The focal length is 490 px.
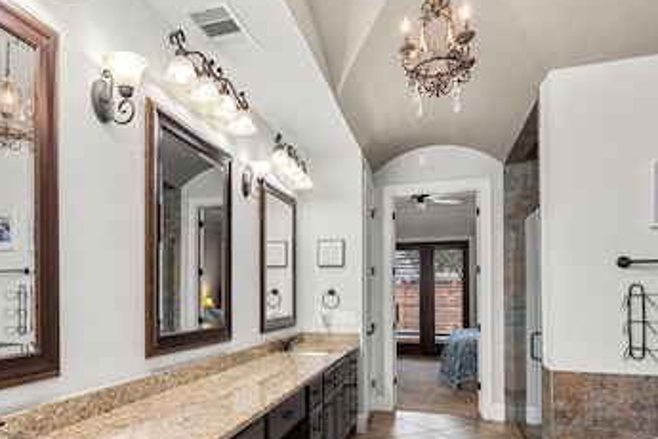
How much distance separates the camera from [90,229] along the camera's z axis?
1698 millimetres

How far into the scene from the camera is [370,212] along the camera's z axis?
5023 mm

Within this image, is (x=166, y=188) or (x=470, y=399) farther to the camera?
(x=470, y=399)

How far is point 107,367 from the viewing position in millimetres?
1708

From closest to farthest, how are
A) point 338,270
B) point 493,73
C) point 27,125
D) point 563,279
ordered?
point 27,125
point 563,279
point 493,73
point 338,270

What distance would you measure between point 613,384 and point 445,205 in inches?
197

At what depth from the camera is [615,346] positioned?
286 cm

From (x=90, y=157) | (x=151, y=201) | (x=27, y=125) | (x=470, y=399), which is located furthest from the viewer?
(x=470, y=399)

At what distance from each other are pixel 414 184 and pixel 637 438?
10.2 ft

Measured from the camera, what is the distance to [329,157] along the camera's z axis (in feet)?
15.0

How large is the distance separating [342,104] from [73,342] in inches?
99.3

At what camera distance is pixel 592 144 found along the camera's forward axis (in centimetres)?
303

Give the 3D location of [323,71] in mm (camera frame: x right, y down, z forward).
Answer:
(-61, -820, 3002)

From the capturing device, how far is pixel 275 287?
12.1ft

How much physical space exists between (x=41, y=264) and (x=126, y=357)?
0.57 metres

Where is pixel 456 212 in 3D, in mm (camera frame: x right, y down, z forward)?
(1949, -36, 8249)

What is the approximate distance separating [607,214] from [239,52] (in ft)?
7.13

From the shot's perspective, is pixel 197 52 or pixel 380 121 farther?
pixel 380 121

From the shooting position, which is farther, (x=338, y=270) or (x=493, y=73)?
(x=338, y=270)

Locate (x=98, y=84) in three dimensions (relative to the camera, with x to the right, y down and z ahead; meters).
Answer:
(-0.85, -0.48, 1.79)

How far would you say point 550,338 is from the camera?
2982 mm

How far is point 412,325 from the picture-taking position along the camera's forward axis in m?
9.34

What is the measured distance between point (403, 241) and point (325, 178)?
5183 mm
